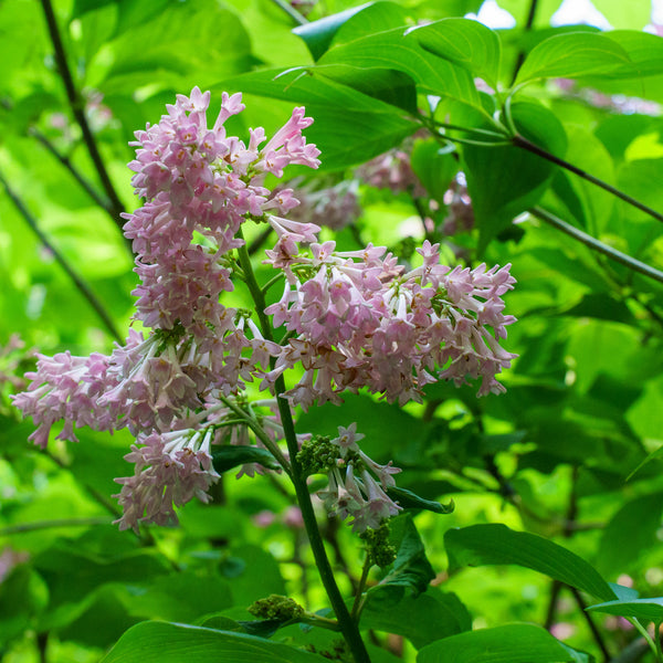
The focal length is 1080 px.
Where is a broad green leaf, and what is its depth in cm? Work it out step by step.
Position in the image: (199, 646)
Opposite edges: (117, 642), (323, 660)
Apparent size = sqrt((323 - 117)**2 + (660 - 642)**2) = 207 px
Actual size ~ 5.9 cm
Distance from the camera = focal length * actual size / apparent size = 1080 * 5.9 / 207 = 30.8 cm
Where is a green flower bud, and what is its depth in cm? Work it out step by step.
Position in the image: (276, 608)
Opposite edges: (249, 607), (303, 609)
Apparent size = sqrt((303 - 249)**2 + (609 - 607)**2) = 54 px
Actual size ~ 1.7 cm
Distance from the camera = focal length * actual size / apparent size = 1080 * 1.7 / 54 = 34.0 cm
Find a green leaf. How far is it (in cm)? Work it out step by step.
Position in the image: (333, 114)
Opposite edges: (224, 81), (397, 143)
Apparent size = sqrt((397 - 224)**2 + (143 - 81)**2) = 184 px
Actual size ~ 7.2 cm
Distance from the camera = focal length * actual size / apparent size = 1080 * 7.2 / 184 = 42.3 cm
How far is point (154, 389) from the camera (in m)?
0.322
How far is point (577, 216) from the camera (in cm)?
48.8
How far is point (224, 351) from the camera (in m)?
0.332
